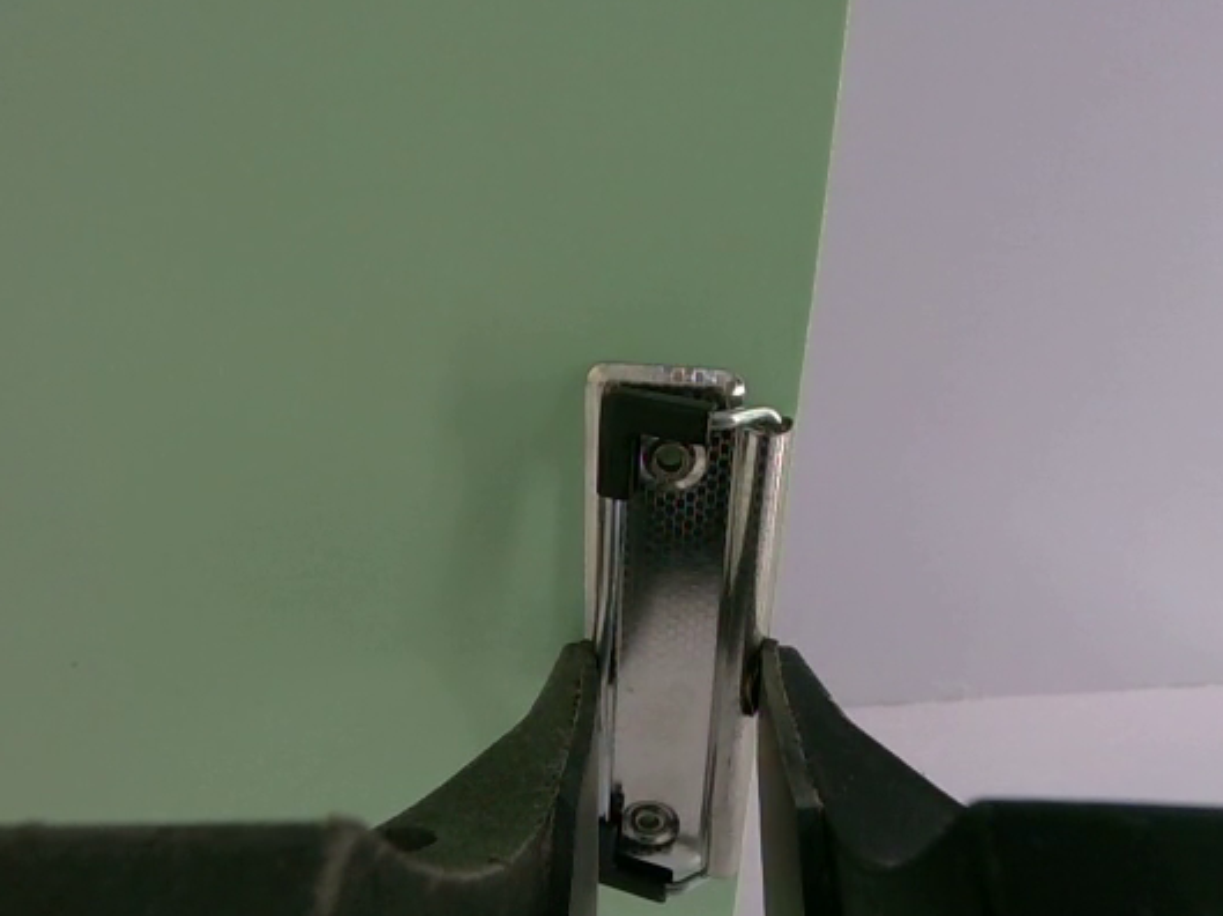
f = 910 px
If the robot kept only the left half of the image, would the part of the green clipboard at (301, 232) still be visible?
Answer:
Yes
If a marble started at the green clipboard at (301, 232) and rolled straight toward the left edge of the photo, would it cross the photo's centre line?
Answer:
No
